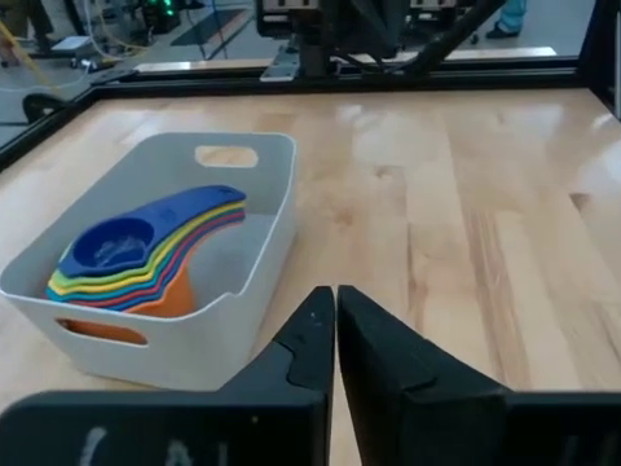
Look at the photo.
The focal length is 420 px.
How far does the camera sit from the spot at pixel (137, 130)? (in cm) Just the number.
56.7

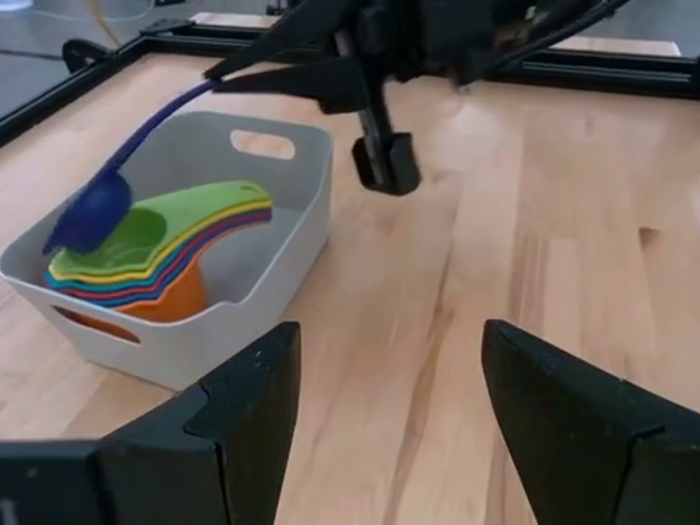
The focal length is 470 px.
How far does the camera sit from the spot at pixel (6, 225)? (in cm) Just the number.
40.9

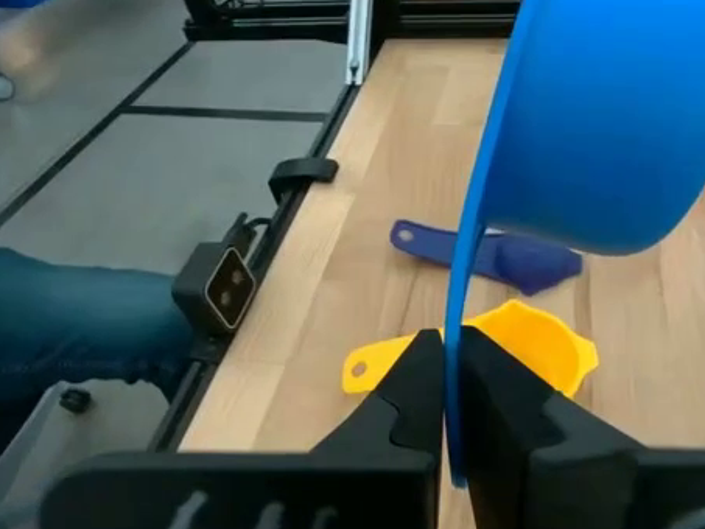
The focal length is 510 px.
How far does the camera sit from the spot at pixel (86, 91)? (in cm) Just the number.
262.6

